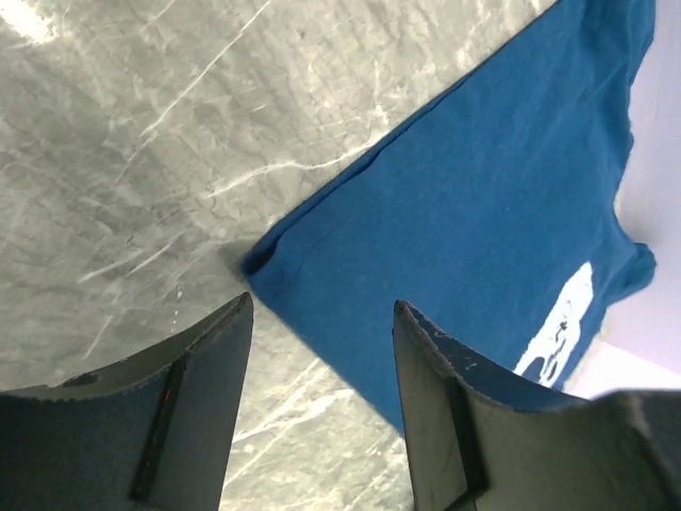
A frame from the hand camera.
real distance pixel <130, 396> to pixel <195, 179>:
11.7 cm
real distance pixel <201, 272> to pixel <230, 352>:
7.4 cm
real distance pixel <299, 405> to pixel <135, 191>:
17.0 cm
